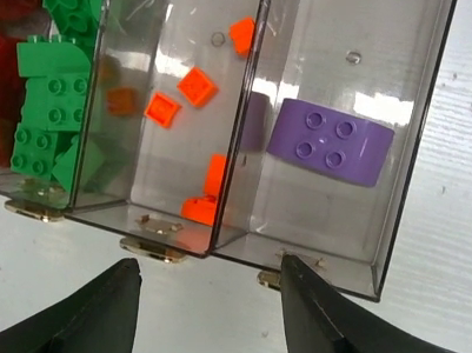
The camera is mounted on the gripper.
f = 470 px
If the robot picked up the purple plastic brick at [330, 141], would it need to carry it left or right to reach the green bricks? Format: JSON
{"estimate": "left"}
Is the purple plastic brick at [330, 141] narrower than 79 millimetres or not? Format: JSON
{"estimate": true}
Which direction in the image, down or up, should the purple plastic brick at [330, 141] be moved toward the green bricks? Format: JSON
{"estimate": "up"}
